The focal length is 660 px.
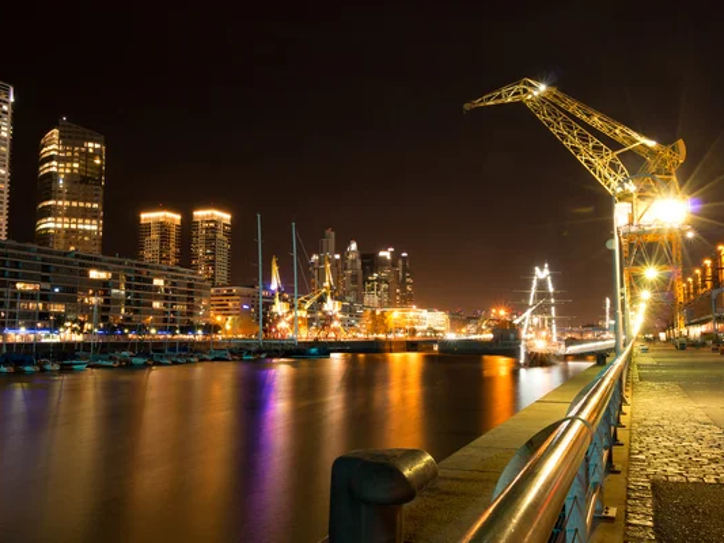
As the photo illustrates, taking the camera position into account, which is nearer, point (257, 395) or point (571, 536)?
point (571, 536)

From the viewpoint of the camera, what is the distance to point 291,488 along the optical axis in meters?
17.2

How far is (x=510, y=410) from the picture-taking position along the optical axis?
36403 millimetres

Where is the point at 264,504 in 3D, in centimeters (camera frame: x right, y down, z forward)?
(-232, 552, 1561)

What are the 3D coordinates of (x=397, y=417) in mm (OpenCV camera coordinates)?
(1781, 7376, 33294)

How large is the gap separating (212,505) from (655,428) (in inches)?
393

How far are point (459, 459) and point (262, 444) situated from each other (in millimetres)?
16111

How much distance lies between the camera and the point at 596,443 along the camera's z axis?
20.0 ft

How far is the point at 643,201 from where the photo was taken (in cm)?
6771

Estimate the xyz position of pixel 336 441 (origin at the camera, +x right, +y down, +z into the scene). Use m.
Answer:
(-0.98, 6.49, 25.07)

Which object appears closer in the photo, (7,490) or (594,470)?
(594,470)

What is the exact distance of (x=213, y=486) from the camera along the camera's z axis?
17.5m

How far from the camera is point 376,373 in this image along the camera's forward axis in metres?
77.5

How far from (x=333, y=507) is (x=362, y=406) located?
3804 centimetres

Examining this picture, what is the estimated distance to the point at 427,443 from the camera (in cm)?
2417

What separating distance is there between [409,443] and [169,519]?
11.3 metres

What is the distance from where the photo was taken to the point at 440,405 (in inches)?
1555

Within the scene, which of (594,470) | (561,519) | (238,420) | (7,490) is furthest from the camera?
(238,420)

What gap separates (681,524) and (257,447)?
19.4 metres

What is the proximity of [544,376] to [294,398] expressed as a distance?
36.9 metres

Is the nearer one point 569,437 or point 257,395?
point 569,437

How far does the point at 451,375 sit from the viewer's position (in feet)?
245

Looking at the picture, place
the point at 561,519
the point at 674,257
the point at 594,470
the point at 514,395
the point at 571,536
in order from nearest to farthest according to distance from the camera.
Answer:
the point at 571,536 < the point at 561,519 < the point at 594,470 < the point at 514,395 < the point at 674,257
